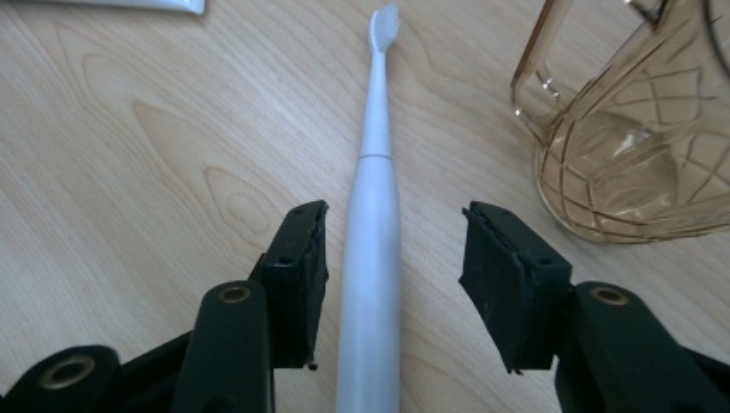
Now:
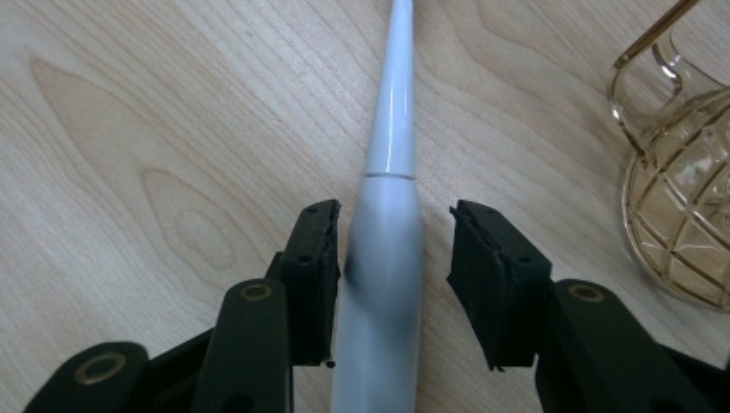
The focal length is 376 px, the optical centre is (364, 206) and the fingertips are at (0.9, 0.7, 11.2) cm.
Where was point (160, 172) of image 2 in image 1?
[218, 170]
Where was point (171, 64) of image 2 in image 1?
[227, 101]
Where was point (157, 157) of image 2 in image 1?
[216, 160]
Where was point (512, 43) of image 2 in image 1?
[452, 79]
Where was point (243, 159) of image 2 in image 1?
[275, 158]
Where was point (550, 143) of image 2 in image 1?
[483, 140]
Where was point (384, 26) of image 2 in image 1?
[368, 71]
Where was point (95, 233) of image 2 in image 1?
[170, 212]
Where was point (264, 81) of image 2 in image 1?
[289, 109]
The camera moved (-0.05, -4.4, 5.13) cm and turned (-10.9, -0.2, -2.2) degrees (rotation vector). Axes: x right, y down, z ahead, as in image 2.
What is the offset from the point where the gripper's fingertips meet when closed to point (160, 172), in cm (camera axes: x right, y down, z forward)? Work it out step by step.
In image 1: (218, 170)
Lens distortion: small
Without the rotation = (218, 170) rotated by (10.9, 0.2, 2.2) degrees = (217, 90)
Shift in y = 90 - 172 = -82 px
Pixels from centre = 90 - 206 = -116 px
Depth = (focal length · move down - pixels from centre · move ahead) / shift = (376 · (-4.4) - (-116) · 5.13) / (-82) = (-1654.4 - (-595.08)) / (-82) = -1059.32 / (-82) = 12.9 cm
Right of the camera = (x - centre x) · depth / focal length = (160 - 364) · 12.9 / 376 = -7.0 cm
Down from the camera = (y - centre y) · depth / focal length = (172 - 206) · 12.9 / 376 = -1.2 cm
From the fingertips = (right, down, depth) - fingertips = (-7.0, -1.2, 12.9) - (0.9, 0.7, 11.2) = (-7.9, -1.9, 1.7) cm
Between the fingers? no
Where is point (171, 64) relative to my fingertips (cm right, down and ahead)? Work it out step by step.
In image 1: (227, 101)
Lens distortion: small
Without the rotation = (227, 101) rotated by (10.9, 0.2, 2.2) degrees = (224, 13)
Shift in x = 224 - 171 = 53 px
Pixels from centre = 224 - 364 = -140 px
Depth = (focal length · move right - pixels from centre · move ahead) / shift = (376 · (-0.05) - (-140) · 5.13) / 53 = (-18.8 - (-718.2)) / 53 = 699.4 / 53 = 13.2 cm
Right of the camera = (x - centre x) · depth / focal length = (171 - 364) · 13.2 / 376 = -6.8 cm
Down from the camera = (y - centre y) · depth / focal length = (64 - 206) · 13.2 / 376 = -5.0 cm
From the fingertips = (right, down, depth) - fingertips = (-6.8, -5.0, 13.2) - (0.9, 0.7, 11.2) = (-7.7, -5.7, 2.0) cm
Between the fingers? no
